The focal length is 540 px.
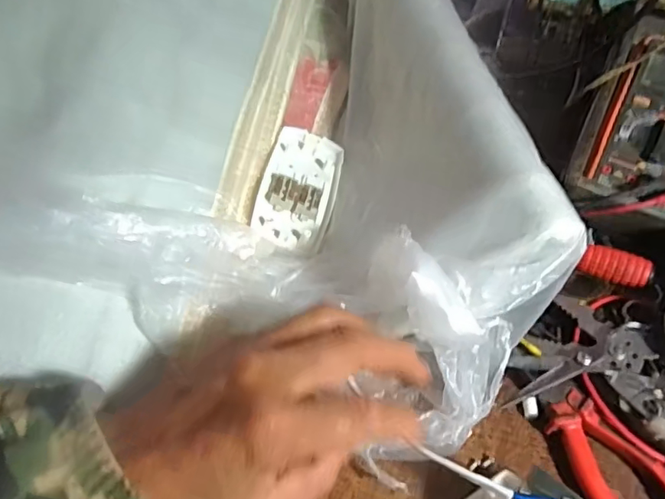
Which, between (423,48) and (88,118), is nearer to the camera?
(88,118)

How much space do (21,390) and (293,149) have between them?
0.25 m

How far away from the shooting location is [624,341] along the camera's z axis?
0.35 meters

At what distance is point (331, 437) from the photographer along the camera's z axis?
0.23m

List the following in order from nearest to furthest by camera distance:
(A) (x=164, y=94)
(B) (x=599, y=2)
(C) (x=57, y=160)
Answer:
(C) (x=57, y=160) → (A) (x=164, y=94) → (B) (x=599, y=2)

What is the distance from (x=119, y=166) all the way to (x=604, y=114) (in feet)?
1.23

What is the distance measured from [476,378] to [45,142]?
289 millimetres

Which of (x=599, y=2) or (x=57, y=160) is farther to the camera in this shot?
(x=599, y=2)

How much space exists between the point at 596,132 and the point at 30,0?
16.64 inches

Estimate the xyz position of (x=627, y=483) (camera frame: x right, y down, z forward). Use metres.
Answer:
(0.174, 0.137, 0.320)

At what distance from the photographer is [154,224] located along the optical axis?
0.31 metres

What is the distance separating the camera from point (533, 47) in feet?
1.90

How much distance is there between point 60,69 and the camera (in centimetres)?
34.7

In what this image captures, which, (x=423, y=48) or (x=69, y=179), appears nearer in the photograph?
(x=69, y=179)

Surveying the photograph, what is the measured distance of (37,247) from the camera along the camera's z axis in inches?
11.40

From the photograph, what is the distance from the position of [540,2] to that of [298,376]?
1.491 ft

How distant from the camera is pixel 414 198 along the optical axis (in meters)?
0.35

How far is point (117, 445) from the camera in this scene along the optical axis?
0.800 feet

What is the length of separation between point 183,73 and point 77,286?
0.575 ft

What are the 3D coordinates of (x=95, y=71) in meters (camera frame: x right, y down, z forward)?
(-0.153, -0.115, 0.351)

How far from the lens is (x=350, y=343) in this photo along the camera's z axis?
259 millimetres

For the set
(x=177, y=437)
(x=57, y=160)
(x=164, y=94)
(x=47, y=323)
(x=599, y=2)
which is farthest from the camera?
(x=599, y=2)

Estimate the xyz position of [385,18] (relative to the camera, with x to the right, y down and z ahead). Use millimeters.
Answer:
(40, -177, 417)
